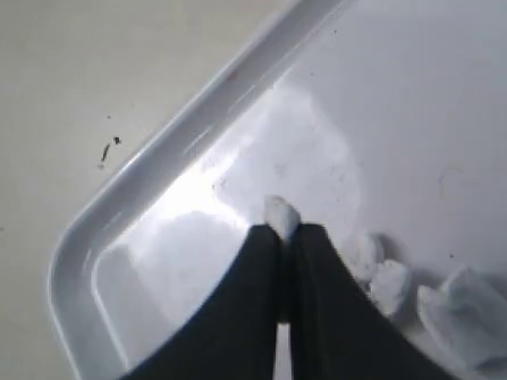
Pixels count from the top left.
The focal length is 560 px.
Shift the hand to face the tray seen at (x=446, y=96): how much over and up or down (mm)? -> That's 53 millimeters to the right and 13 millimeters up.
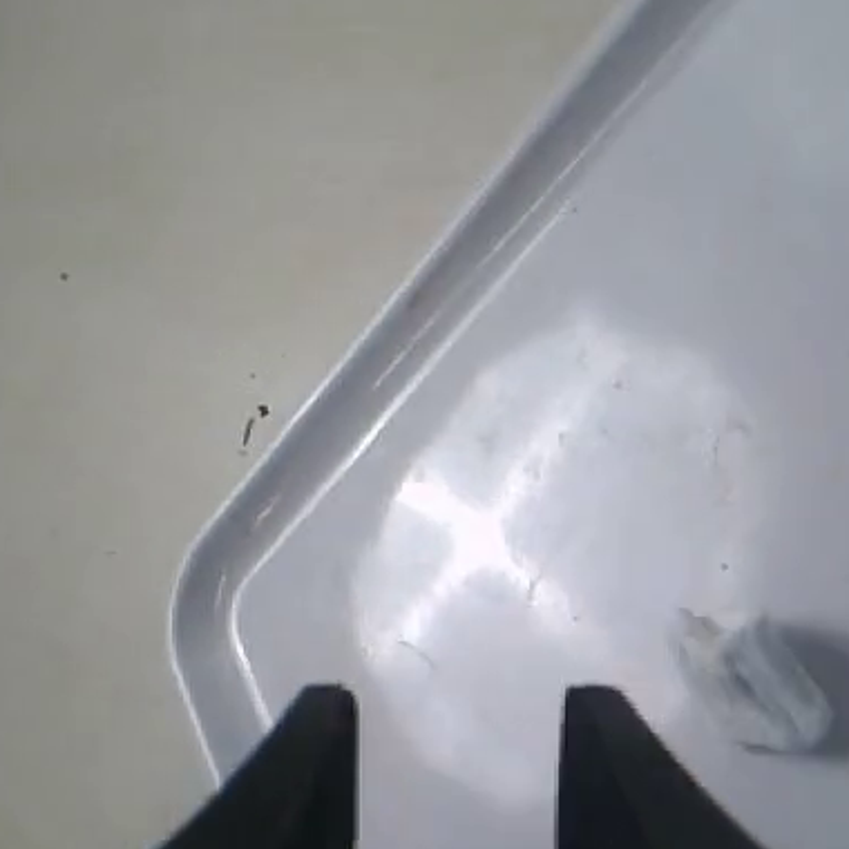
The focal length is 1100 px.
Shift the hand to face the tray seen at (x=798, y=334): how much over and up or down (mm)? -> That's 65 millimeters to the right and 24 millimeters up.
